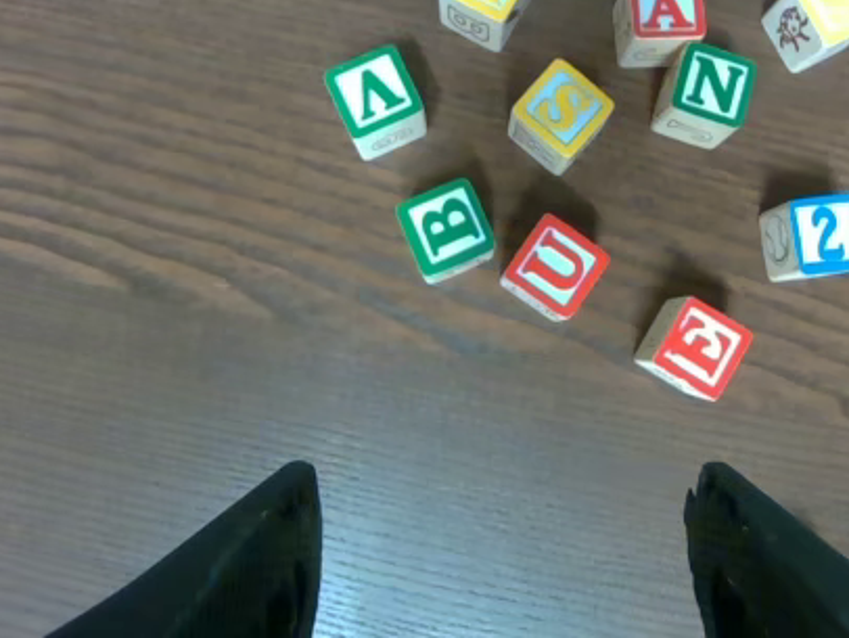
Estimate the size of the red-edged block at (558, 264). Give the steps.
Physical size ≈ 3.2 cm
Endpoints: (531, 306), (578, 235)
Apparent size = sqrt((578 - 531)^2 + (306 - 235)^2) = 85 px
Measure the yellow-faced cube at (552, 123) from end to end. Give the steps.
Physical size ≈ 3.7 cm
Endpoints: (527, 152), (589, 81)
Apparent size = sqrt((589 - 527)^2 + (152 - 81)^2) = 94 px
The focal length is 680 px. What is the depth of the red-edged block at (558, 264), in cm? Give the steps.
Depth = focal length * physical size / apparent size = 680 * 3.2 / 85 = 25.6 cm
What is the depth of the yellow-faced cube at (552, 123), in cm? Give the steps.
Depth = focal length * physical size / apparent size = 680 * 3.7 / 94 = 26.8 cm
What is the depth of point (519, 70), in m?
0.295
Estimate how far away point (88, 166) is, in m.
0.280
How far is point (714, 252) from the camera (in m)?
0.290
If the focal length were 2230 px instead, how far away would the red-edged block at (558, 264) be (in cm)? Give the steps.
Depth = focal length * physical size / apparent size = 2230 * 3.2 / 85 = 84.0 cm
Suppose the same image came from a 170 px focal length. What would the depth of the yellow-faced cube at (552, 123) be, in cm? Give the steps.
Depth = focal length * physical size / apparent size = 170 * 3.7 / 94 = 6.7 cm
